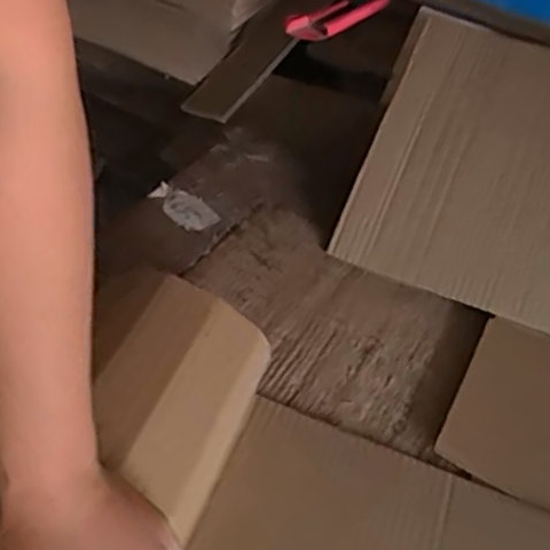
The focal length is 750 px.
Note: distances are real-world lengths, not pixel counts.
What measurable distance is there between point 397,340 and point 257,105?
340 millimetres

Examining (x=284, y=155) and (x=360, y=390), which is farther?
(x=284, y=155)

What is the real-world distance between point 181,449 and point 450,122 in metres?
0.44

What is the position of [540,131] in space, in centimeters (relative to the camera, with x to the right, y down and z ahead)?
(25.2, -13.7, 71.5)

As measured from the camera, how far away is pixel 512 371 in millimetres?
601

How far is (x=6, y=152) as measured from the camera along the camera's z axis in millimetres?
295

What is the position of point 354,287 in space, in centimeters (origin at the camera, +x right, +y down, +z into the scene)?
(7.0, 1.0, 66.5)

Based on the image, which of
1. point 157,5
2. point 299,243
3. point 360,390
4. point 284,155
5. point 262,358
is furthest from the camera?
point 157,5

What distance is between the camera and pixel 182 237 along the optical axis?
686mm

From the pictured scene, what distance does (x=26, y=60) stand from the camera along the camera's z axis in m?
0.28

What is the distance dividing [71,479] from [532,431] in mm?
357

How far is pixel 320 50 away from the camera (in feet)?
2.79

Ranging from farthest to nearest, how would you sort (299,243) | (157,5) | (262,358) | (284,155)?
1. (157,5)
2. (284,155)
3. (299,243)
4. (262,358)

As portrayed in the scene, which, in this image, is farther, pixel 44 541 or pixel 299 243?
pixel 299 243

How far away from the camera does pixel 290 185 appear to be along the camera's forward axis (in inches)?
29.19

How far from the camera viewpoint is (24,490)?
0.34 meters

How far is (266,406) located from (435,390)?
0.443 feet

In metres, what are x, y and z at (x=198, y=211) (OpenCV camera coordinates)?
(-0.072, -0.060, 0.703)

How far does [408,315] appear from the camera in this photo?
651 mm

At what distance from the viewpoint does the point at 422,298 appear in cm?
66.3

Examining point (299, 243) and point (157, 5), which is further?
point (157, 5)

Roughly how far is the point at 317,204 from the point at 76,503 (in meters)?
0.43

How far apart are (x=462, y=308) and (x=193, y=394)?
0.868 feet
